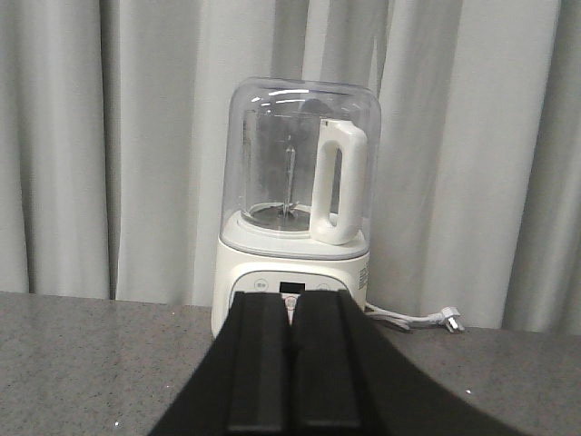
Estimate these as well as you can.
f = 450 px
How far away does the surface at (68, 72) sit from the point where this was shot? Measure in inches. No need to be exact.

26 in.

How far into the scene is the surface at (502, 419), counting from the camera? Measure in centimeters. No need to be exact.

I'd say 53 cm.

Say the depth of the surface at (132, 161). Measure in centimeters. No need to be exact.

I'd estimate 68 cm.

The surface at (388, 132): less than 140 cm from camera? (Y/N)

Y

